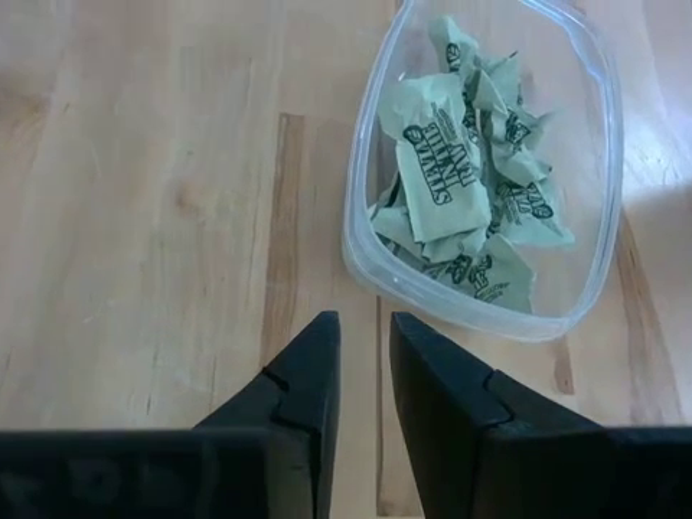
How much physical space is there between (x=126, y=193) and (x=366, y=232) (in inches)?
3.64

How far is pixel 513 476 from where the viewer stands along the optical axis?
0.172 ft

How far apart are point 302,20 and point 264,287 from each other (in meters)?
0.130

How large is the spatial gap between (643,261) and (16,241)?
26.8 centimetres

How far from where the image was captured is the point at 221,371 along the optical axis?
6.32 inches

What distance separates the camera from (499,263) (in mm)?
167

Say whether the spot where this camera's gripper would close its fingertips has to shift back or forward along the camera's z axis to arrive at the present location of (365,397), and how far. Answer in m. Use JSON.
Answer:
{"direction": "forward", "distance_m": 0.063}

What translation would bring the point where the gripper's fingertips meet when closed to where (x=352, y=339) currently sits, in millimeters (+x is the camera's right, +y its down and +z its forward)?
(-5, 12, 68)

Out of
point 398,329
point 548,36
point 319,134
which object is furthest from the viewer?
point 548,36

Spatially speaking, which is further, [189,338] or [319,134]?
[319,134]

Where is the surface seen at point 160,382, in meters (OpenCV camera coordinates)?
(-0.062, 0.041, 0.154)

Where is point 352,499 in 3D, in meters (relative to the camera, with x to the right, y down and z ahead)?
(0.002, 0.082, 0.160)

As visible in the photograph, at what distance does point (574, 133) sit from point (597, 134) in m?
0.015

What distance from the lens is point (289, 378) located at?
0.238ft

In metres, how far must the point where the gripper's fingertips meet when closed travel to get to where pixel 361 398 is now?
0.070

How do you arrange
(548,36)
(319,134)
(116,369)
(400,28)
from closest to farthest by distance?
1. (116,369)
2. (400,28)
3. (319,134)
4. (548,36)

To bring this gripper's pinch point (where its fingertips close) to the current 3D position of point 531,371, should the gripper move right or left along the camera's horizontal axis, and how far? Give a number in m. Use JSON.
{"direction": "right", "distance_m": 0.069}

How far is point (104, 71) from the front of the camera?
182 millimetres

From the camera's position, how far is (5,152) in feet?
0.531

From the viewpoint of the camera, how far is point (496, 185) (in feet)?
0.644

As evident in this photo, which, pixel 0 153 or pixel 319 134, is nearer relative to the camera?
pixel 0 153

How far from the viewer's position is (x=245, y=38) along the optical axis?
20.7cm

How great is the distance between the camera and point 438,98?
17.7cm

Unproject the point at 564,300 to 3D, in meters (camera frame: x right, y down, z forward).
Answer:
(0.096, 0.018, 0.211)

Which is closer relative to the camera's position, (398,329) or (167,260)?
(398,329)

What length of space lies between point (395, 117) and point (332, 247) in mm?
55

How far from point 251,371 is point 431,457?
0.317 feet
